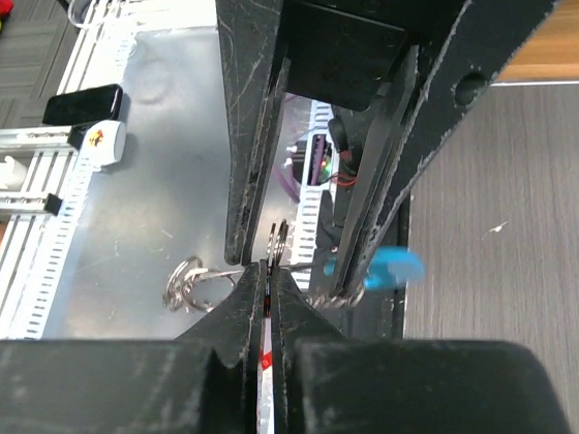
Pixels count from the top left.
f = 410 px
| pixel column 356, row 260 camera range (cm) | 14 |
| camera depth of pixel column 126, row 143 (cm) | 63 |
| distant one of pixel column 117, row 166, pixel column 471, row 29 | pixel column 117, row 166 |
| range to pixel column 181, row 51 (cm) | 68 |
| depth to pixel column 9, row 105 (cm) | 187 |
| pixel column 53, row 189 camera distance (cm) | 63 |
